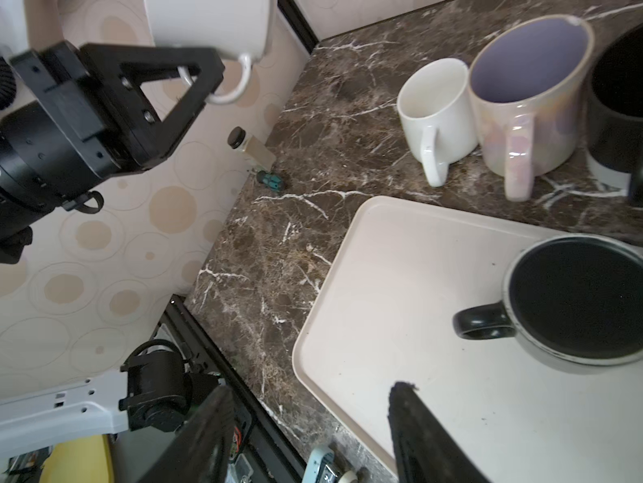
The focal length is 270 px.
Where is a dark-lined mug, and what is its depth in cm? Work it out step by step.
Position in the image: (585, 300)
Edges: (554, 355), (581, 234)
Size in the image = sqrt((581 - 554)^2 + (355 - 234)^2) = 124 px
Actual size ≈ 7.8 cm
Depth = focal length * actual size / size in the image = 270 * 7.8 / 124 = 17.0 cm
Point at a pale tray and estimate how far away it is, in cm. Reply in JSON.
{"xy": [429, 261], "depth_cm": 33.4}
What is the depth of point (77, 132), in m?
0.153
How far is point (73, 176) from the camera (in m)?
0.179
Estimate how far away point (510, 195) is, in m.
0.256
